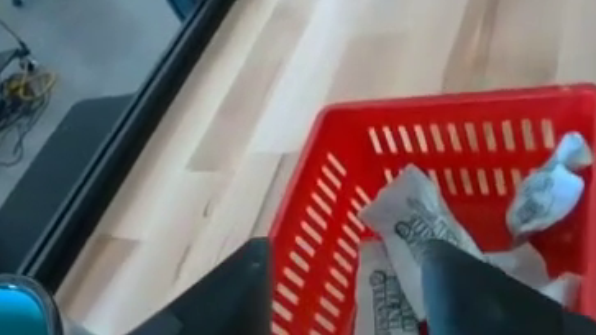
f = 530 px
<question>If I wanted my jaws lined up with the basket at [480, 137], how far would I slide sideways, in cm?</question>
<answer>6.1cm to the right</answer>
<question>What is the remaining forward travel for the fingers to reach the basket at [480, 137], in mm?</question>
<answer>106mm</answer>
